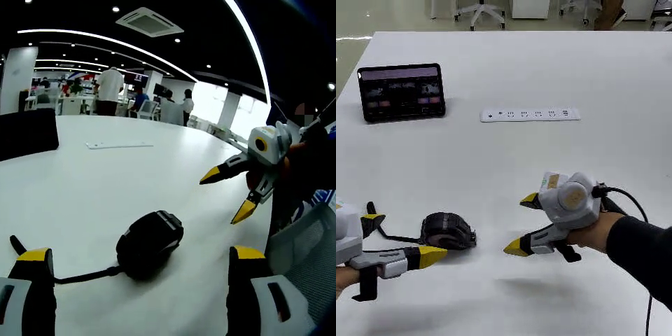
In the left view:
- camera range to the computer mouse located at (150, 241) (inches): 5.6
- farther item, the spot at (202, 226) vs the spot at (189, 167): spot at (189, 167)
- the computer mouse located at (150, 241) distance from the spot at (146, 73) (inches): 291.9
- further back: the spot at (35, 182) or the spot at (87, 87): spot at (87, 87)
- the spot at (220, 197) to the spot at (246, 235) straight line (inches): 6.3
